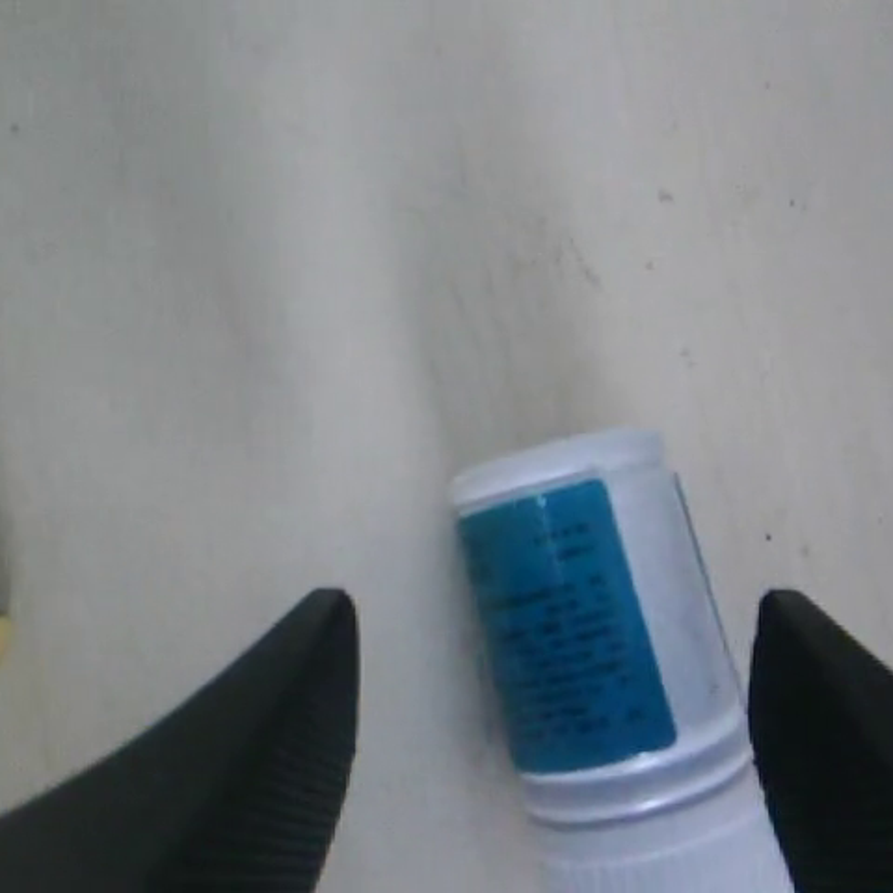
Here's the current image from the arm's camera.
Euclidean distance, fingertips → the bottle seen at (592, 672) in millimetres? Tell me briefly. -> Straight-line range from the fingertips to the bottle seen at (592, 672): 9 mm.
